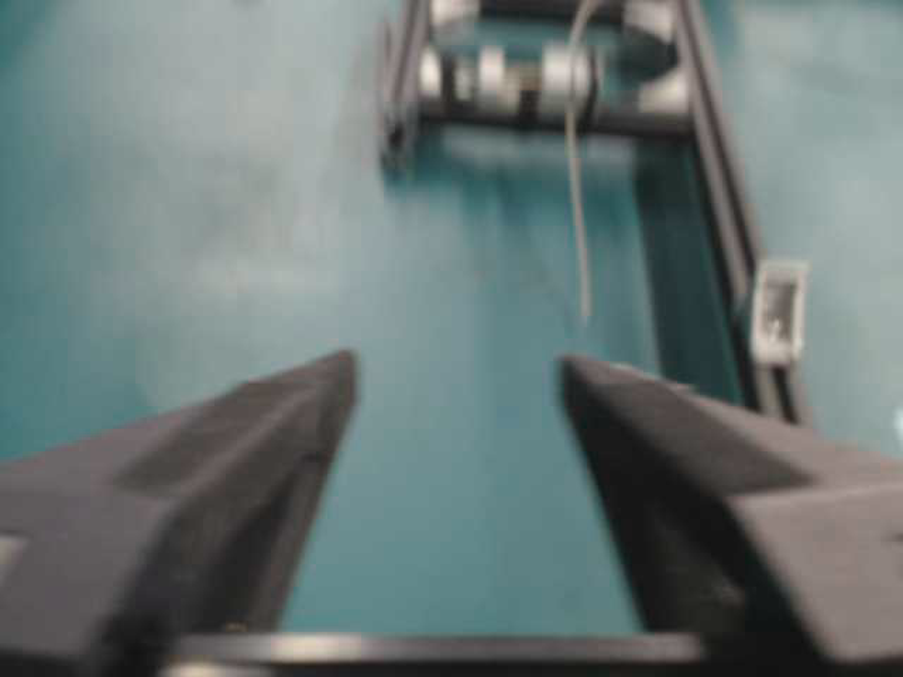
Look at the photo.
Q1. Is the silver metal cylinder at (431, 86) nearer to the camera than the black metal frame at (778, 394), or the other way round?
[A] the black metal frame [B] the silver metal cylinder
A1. A

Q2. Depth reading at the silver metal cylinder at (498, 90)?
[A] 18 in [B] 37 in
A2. A

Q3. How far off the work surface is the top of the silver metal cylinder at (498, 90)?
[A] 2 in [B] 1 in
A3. A

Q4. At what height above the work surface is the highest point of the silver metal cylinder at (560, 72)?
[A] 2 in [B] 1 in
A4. A

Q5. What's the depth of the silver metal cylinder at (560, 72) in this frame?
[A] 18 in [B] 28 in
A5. A

